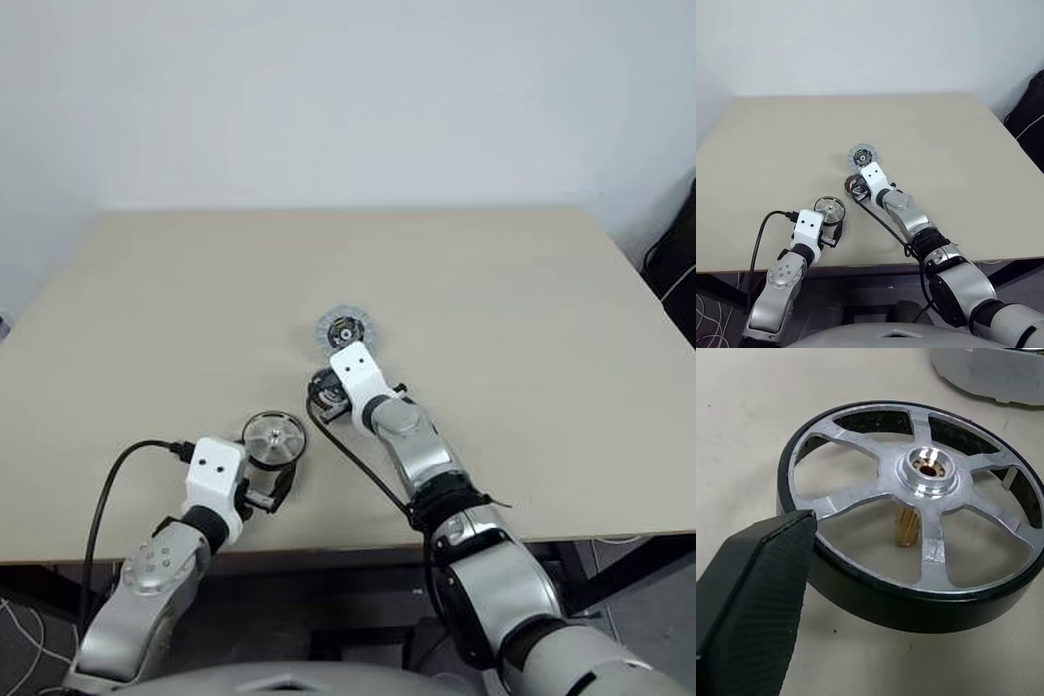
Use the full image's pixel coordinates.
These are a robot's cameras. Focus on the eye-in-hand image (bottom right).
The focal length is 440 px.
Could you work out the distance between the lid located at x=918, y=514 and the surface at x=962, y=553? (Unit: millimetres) 26 mm
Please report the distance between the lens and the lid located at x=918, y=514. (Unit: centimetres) 11.3 cm
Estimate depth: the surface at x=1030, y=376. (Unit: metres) 0.164 m
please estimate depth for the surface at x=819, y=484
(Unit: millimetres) 148 mm
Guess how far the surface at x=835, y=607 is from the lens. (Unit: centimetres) 12.3 cm
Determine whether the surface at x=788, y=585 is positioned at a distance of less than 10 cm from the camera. yes
